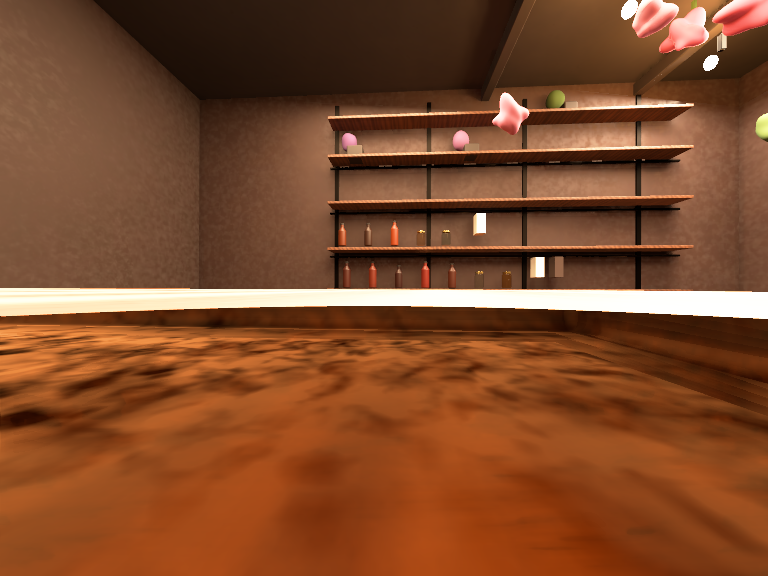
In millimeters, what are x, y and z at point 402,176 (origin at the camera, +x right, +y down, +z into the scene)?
(221, -1329, 3417)

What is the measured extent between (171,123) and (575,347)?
4247mm

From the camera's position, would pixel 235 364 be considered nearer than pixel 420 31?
Yes

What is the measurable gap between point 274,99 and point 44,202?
2501 millimetres

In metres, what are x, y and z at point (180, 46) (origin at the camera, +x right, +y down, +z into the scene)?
(-1.980, -2.350, 2.789)

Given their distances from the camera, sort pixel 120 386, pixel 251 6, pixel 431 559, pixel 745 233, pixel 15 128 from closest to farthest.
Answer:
pixel 431 559 < pixel 120 386 < pixel 15 128 < pixel 251 6 < pixel 745 233

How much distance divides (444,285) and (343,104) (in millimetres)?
2498

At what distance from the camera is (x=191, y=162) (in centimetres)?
344.2

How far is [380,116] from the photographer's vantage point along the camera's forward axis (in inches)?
124.96

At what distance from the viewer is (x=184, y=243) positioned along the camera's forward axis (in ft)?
10.942

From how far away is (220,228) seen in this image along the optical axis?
3557 mm

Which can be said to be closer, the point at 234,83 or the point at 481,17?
the point at 481,17

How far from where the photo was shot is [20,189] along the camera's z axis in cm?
190.1

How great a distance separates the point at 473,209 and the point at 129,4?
11.833 ft

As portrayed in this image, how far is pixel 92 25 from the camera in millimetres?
2339

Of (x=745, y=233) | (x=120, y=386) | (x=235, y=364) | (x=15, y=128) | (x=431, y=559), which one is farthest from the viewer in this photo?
(x=745, y=233)

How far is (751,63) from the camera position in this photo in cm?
297.6

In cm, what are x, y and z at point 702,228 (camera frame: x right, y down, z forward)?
(356.2, -66.5, 320.6)

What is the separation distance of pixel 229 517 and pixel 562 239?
3.900 m

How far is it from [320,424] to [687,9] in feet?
13.754

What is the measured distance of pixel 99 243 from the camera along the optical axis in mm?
2398

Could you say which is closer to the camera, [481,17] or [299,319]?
[299,319]

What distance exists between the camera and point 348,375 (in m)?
0.169
